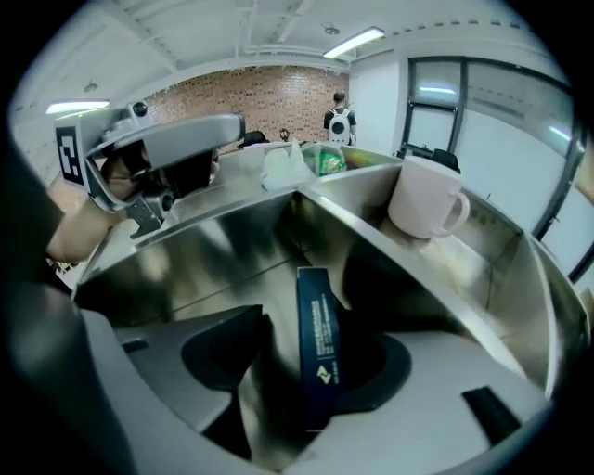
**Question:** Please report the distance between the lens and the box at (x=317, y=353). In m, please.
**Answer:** 0.07 metres.

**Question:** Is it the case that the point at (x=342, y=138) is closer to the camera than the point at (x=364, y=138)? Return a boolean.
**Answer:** True

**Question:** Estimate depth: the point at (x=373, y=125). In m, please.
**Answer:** 2.10 metres.

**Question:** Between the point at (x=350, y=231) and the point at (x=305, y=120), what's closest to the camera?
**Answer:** The point at (x=350, y=231).

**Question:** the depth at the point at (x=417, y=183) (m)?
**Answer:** 0.13 metres.

